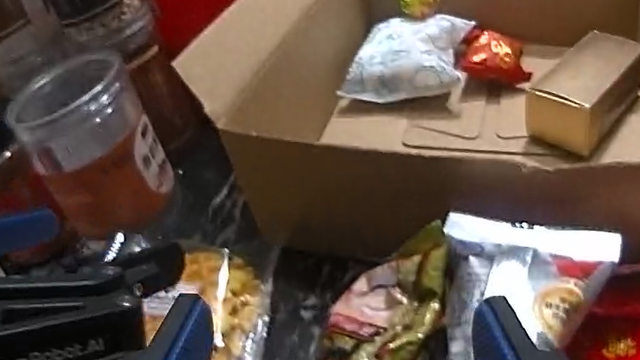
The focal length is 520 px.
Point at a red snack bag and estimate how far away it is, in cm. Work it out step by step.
Location: (491, 54)
Opposite edges: (461, 47), (521, 64)
Size in pixels = sqrt((521 - 461)**2 + (64 - 47)**2) = 62 px
Actual size ~ 4.6 cm
Distance from the camera = focal length * actual size / size in pixels = 520 * 4.6 / 62 = 38.6 cm
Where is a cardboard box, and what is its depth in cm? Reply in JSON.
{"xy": [590, 85], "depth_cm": 28.7}
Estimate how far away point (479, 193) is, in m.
0.211
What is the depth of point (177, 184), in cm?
34.7
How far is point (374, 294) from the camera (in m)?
0.208
